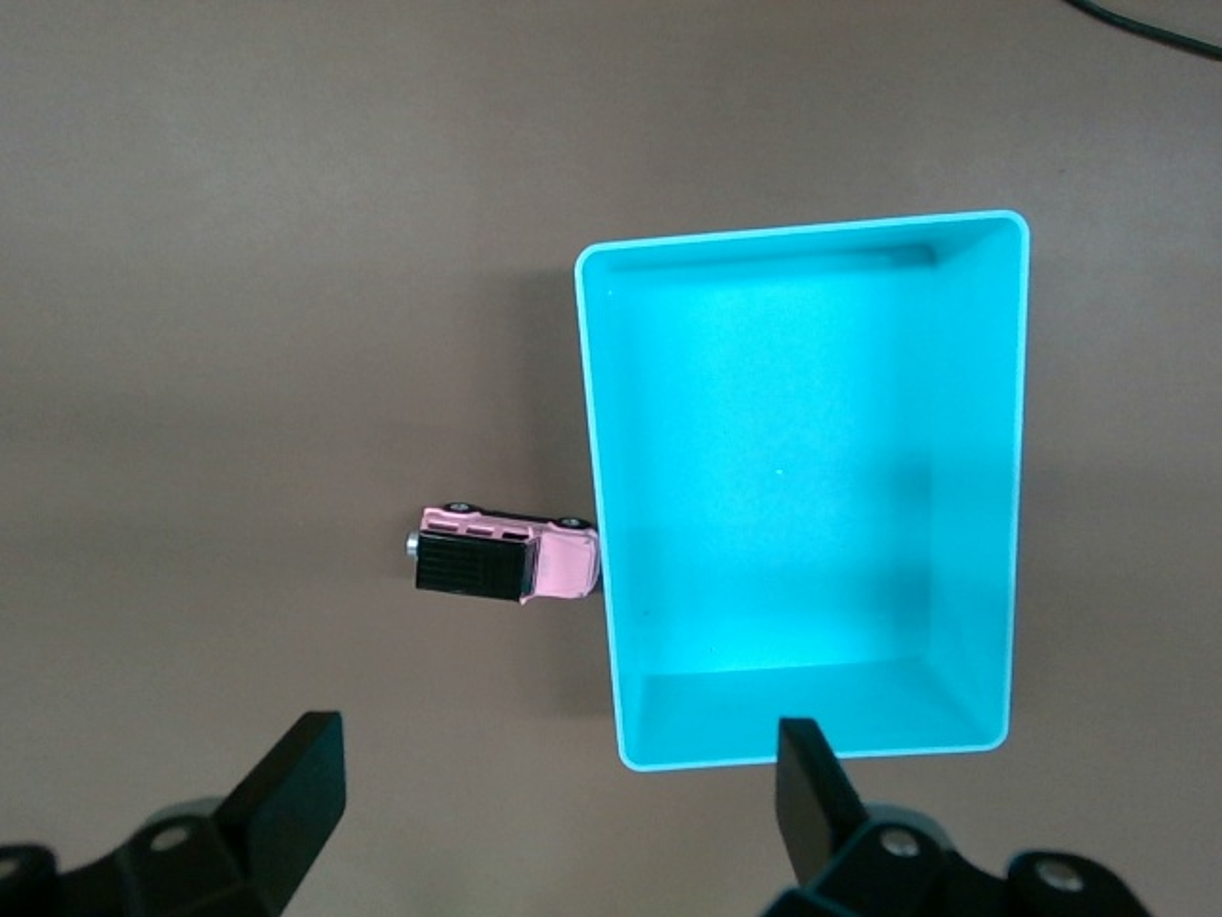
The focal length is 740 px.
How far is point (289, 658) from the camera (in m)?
0.565
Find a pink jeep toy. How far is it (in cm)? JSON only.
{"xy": [468, 549], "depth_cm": 49.1}
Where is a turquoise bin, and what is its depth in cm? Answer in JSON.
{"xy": [804, 390], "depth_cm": 51.0}
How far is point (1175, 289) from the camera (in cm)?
49.1
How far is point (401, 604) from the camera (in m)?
0.554
